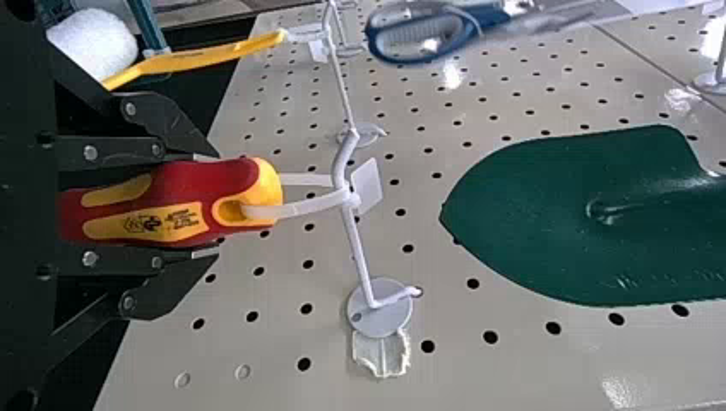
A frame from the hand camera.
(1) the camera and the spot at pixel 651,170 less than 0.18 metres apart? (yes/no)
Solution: yes
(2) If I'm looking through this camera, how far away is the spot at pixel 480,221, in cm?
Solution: 10.9
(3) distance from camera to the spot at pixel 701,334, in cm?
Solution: 16.1
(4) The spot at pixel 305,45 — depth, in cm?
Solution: 45.6
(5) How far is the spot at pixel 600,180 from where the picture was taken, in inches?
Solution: 4.7
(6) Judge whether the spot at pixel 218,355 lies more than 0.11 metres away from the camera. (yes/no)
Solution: yes
